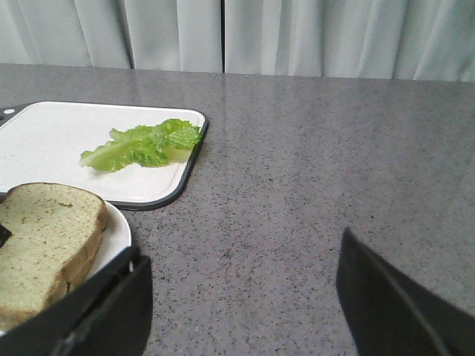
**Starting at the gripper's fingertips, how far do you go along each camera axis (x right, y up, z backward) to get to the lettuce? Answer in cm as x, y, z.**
[-11.5, 6.2, -36.3]

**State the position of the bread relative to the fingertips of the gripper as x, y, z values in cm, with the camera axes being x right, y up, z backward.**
[-17.1, -1.7, -22.7]

